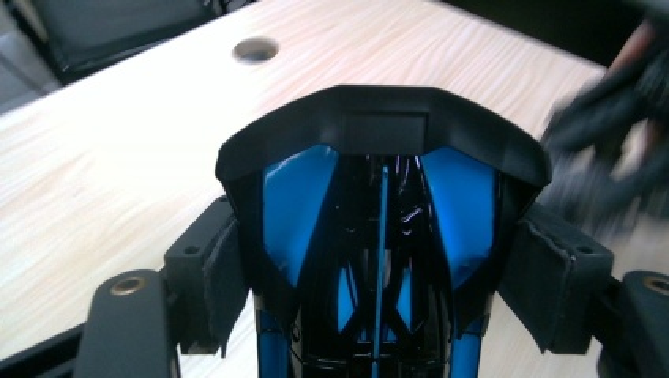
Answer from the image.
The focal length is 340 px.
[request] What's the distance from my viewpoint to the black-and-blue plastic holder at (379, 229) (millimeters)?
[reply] 74 mm
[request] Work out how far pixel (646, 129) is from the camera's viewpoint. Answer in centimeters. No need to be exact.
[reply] 17 cm
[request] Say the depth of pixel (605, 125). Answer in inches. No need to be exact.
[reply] 7 in
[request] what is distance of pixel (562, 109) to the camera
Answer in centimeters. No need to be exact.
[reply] 19 cm
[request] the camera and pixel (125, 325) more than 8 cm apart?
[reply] no
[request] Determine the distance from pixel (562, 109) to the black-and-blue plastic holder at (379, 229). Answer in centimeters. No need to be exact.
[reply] 17 cm
